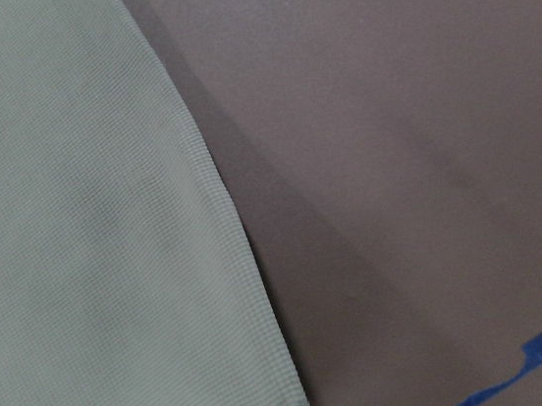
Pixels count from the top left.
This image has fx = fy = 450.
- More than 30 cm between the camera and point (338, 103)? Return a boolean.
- false
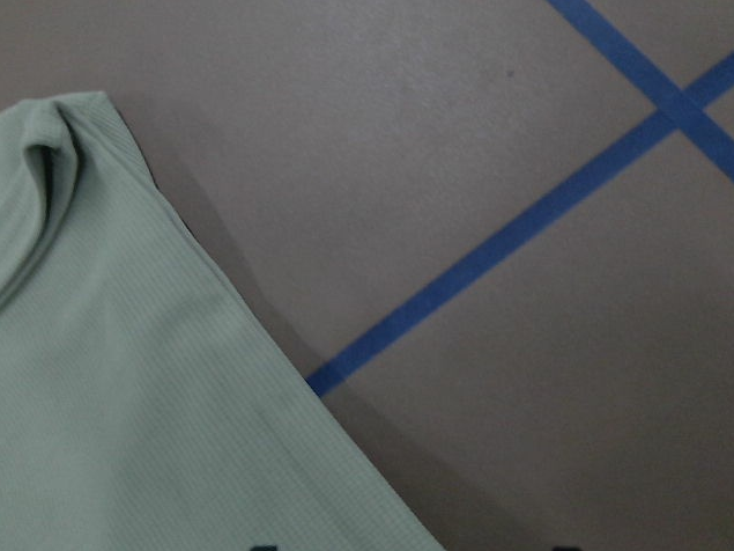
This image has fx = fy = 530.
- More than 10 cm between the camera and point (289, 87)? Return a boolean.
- true
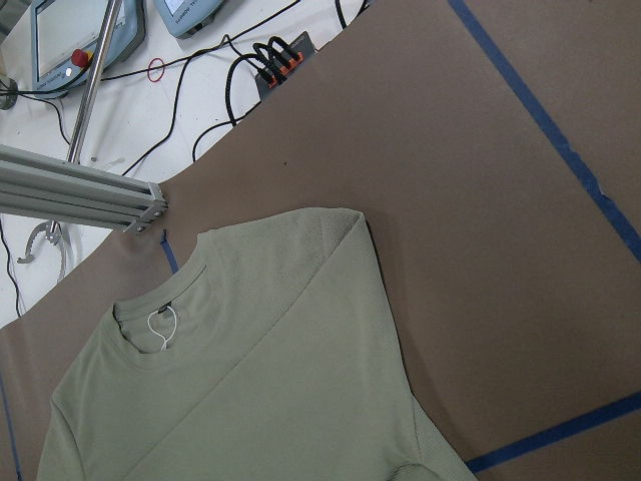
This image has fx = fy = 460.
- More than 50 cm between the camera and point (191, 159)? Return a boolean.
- true
